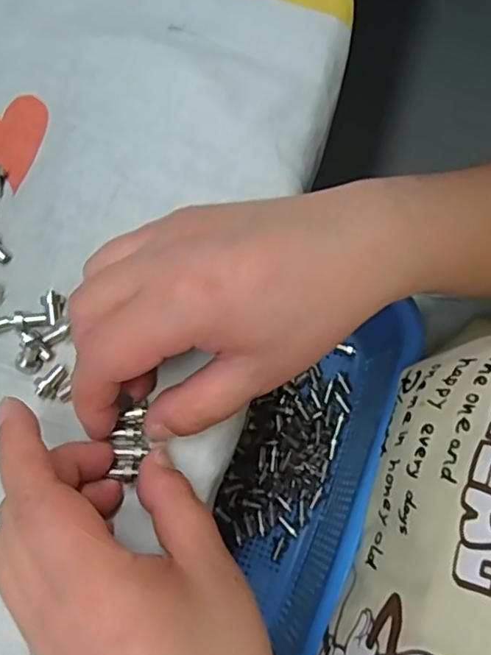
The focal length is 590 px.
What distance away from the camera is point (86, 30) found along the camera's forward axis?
0.933 feet

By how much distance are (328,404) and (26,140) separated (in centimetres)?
24.6

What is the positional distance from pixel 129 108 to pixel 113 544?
7.82 inches

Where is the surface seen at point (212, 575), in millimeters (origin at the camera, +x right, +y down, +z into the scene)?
(-11, 84, 200)

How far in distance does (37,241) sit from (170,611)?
168 mm

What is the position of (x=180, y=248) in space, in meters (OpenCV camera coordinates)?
(-0.023, -0.028, 0.204)

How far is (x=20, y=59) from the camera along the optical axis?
0.280 metres

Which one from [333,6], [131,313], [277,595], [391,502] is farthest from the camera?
[277,595]

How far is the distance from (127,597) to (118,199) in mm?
171

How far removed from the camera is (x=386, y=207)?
0.220 metres

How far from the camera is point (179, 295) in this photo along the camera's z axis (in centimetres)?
19.7

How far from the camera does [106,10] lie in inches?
11.38

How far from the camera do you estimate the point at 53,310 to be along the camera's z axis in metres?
0.250

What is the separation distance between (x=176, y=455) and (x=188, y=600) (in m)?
0.067

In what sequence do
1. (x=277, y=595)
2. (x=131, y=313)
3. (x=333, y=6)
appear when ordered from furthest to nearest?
(x=277, y=595)
(x=333, y=6)
(x=131, y=313)

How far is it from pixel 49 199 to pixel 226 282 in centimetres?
11.9

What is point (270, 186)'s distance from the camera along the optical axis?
0.916 feet

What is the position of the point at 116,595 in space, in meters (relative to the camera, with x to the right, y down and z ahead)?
(-0.038, 0.080, 0.174)

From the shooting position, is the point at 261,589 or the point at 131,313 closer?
the point at 131,313

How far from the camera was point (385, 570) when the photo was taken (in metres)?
0.239

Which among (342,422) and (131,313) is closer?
(131,313)

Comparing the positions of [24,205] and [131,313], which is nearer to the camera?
[131,313]

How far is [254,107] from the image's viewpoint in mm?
282
